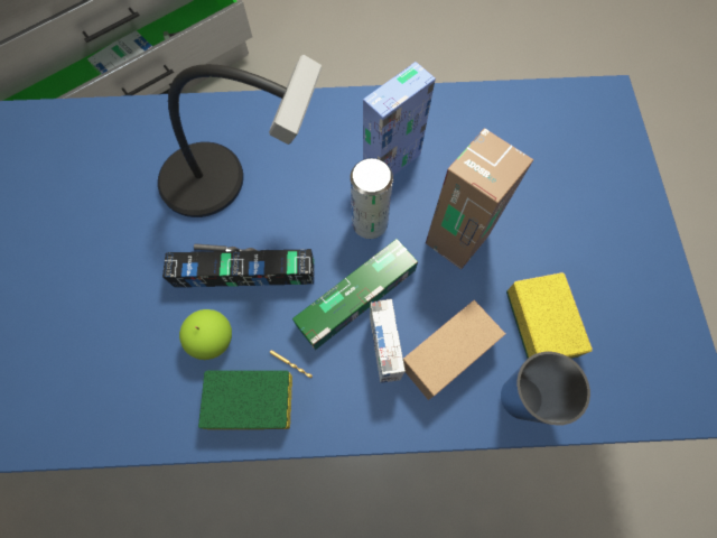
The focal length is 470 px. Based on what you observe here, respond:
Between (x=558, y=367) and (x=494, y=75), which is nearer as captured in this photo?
(x=558, y=367)

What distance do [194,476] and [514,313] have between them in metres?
0.915

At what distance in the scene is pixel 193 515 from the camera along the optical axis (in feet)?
3.692

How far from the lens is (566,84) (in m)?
0.792

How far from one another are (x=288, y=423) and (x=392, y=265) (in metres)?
0.243

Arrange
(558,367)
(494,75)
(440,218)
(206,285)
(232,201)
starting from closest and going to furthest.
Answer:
(558,367)
(440,218)
(206,285)
(232,201)
(494,75)

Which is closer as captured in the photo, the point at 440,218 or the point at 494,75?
the point at 440,218

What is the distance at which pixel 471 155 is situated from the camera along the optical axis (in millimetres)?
513

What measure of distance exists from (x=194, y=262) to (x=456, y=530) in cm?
90.3

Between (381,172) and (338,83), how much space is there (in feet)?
3.696

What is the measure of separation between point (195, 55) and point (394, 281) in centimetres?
112.3

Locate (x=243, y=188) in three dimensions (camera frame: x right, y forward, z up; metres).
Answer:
(-0.176, 0.726, 0.123)

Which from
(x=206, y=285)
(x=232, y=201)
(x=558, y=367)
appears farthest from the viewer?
(x=232, y=201)

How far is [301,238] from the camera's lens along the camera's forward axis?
695 millimetres

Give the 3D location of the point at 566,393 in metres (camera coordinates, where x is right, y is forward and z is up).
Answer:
(0.242, 0.550, -0.145)

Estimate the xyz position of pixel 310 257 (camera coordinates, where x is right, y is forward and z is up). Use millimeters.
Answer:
(-64, 636, 16)

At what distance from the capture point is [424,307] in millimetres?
656

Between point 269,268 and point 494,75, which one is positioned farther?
point 494,75

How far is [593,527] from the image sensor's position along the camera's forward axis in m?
1.109

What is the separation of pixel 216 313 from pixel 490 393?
0.369 metres

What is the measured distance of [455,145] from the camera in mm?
751

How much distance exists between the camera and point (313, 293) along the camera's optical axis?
2.182ft

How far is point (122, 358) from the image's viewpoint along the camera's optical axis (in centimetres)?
63.5
